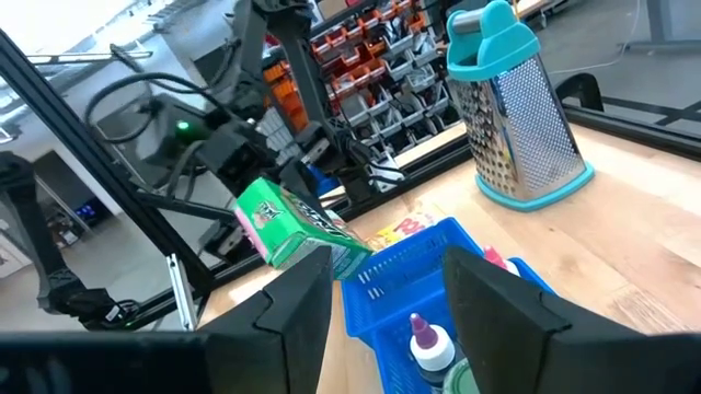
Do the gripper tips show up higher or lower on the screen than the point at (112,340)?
higher
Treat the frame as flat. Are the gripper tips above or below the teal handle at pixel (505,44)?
below
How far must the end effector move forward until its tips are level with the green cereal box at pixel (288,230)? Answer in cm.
13.8 centimeters
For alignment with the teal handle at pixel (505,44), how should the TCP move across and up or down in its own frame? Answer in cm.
15.4 centimeters to the right, 7.9 centimeters up
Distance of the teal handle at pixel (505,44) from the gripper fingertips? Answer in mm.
362 millimeters
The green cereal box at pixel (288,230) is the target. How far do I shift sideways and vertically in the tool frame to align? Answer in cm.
5.8 centimeters to the left, 5.7 centimeters down
